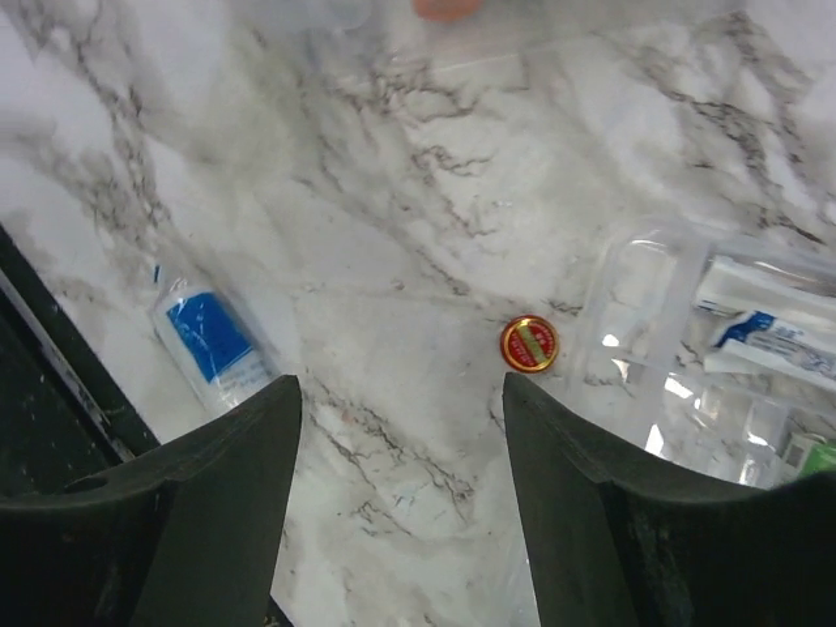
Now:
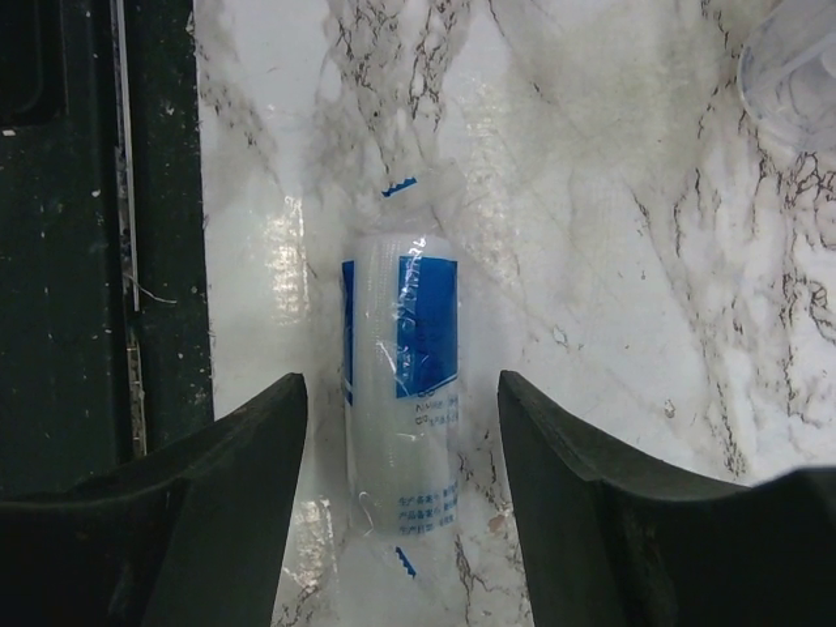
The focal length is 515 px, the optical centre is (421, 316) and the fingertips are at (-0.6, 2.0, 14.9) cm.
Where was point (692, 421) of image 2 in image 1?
[417, 282]
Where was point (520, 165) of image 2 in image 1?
[225, 209]
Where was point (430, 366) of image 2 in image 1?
[220, 354]
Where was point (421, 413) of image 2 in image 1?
[226, 383]
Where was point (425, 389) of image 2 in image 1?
[220, 369]
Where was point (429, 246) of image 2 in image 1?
[183, 294]
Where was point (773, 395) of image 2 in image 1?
[454, 232]
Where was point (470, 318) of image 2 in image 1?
[254, 310]
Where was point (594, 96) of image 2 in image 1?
[237, 139]
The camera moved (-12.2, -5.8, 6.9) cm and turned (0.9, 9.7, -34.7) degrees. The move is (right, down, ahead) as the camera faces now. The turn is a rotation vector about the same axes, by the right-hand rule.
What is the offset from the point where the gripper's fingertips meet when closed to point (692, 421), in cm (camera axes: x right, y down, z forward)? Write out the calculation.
In image 1: (417, 282)
Lens distortion: small
With the camera's turn undone = (417, 282) rotated by (-0.9, -9.7, 34.7) degrees = (352, 267)
Parallax in x = 352 - 692 = -340 px
Pixels from centre = 352 - 421 = -69 px
Depth = (focal length * move right - pixels from centre * move ahead) / parallax = (515 * (-12.2) - (-69) * 6.9) / (-340) = (-6283 - (-476.1)) / (-340) = -5806.9 / (-340) = 17.1 cm
Right of the camera = (x - centre x) * depth / focal length = (692 - 421) * 17.1 / 515 = 9.0 cm
Down from the camera = (y - centre y) * depth / focal length = (421 - 316) * 17.1 / 515 = 3.5 cm
Offset = (right, down, depth) - fingertips = (9.0, 3.5, 17.1) - (-0.6, 2.0, 14.9) = (9.6, 1.5, 2.2) cm
Between the fingers? no
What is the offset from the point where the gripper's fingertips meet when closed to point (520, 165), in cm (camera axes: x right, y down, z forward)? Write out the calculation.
In image 1: (225, 209)
Lens distortion: small
With the camera's turn undone = (225, 209) rotated by (-0.9, -9.7, 34.7) degrees = (228, 85)
Parallax in x = 228 - 520 = -292 px
Pixels from centre = 228 - 421 = -193 px
Depth = (focal length * move right - pixels from centre * move ahead) / parallax = (515 * (-12.2) - (-193) * 6.9) / (-292) = (-6283 - (-1331.7)) / (-292) = -4951.3 / (-292) = 17.0 cm
Right of the camera = (x - centre x) * depth / focal length = (520 - 421) * 17.0 / 515 = 3.3 cm
Down from the camera = (y - centre y) * depth / focal length = (165 - 316) * 17.0 / 515 = -5.0 cm
Offset = (right, down, depth) - fingertips = (3.3, -5.0, 17.0) - (-0.6, 2.0, 14.9) = (3.9, -7.0, 2.1) cm
Between the fingers? no
